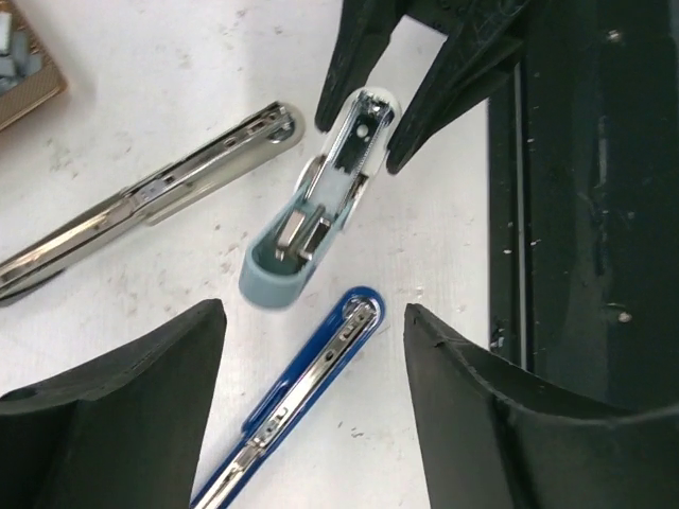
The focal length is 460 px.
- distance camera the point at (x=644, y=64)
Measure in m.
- Approx. 0.401m.
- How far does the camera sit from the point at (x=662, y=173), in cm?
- Approx. 39.6cm.
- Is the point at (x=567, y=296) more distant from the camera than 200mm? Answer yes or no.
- Yes.
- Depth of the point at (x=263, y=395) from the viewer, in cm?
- Approx. 36.5cm.
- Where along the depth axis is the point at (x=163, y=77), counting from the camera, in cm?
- Approx. 37.4cm.
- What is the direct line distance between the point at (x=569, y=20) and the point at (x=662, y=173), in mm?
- Approx. 154mm.
